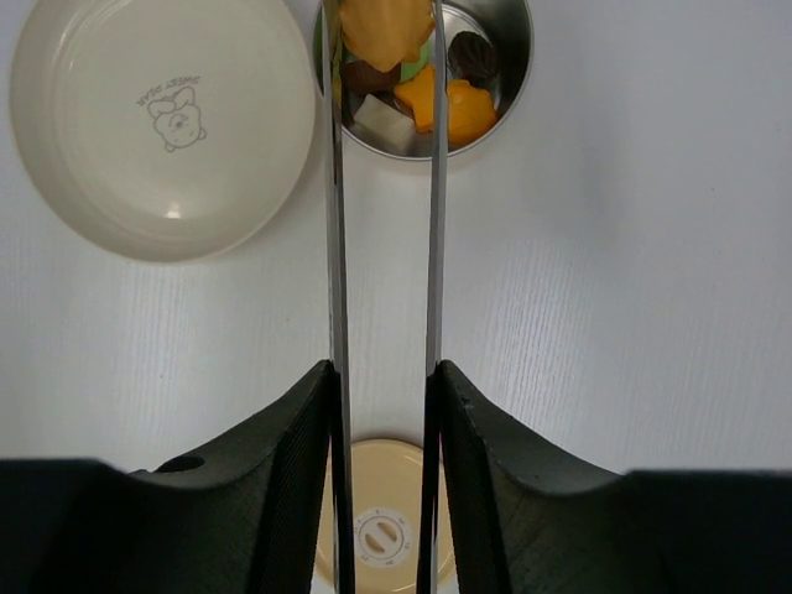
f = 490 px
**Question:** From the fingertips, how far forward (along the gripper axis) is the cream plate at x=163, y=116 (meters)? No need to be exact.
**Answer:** 0.22 m

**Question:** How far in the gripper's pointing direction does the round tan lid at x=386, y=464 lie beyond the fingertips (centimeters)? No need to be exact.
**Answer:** 5 cm

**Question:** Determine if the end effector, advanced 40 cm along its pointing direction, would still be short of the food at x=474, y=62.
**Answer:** No

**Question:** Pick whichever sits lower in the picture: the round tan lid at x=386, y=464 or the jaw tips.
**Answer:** The round tan lid at x=386, y=464

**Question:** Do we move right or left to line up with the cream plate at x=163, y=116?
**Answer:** Left

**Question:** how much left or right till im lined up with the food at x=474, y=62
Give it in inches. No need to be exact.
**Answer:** Right: 2 in

